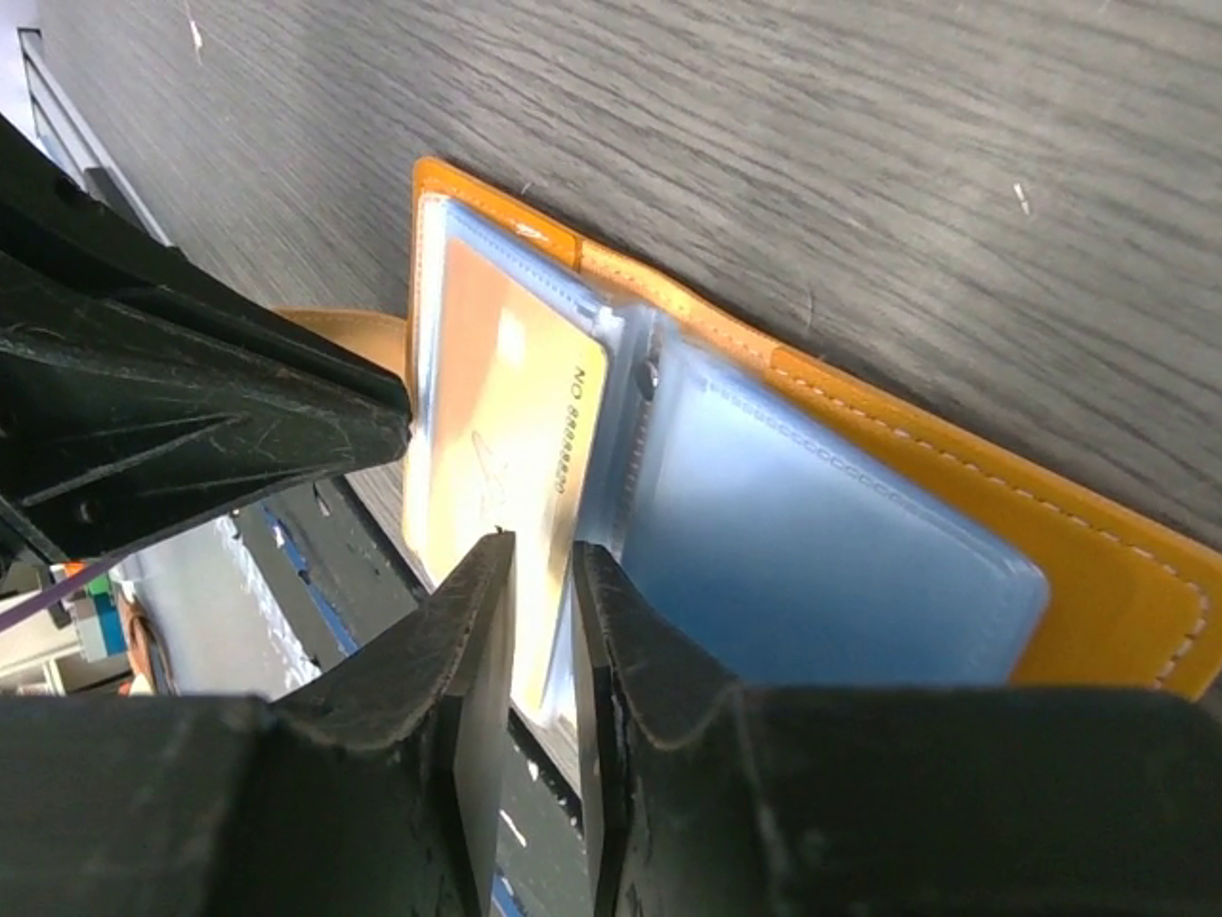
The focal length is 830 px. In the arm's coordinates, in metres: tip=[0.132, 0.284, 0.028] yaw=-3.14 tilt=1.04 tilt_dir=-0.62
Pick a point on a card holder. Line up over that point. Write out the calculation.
Card holder: at (1146, 621)
Where the gripper would land: (557, 548)
Offset right in the picture ≈ 0.087 m
Offset up in the picture ≈ 0.023 m (measured in the arm's xy plane; from this camera angle, the point appears below the landing spot)
Picture right, in the arm's axes = (cos(yaw), sin(yaw)) = (cos(-3.14), sin(-3.14)) = (-1.000, -0.002)
Picture up, in the arm's axes = (-sin(yaw), cos(yaw)) = (0.002, -1.000)
Move = offset right × picture right + offset up × picture up = 0.087 × (-1.000, -0.002) + 0.023 × (0.002, -1.000) = (-0.087, -0.023) m
New position = tip + move = (0.132, 0.284) + (-0.087, -0.023) = (0.045, 0.261) m
Distance to move = √((-0.087)² + (-0.023)²) = 0.090 m
Already lined up (within 0.02 m)? 0.090 ≥ 0.02, so no
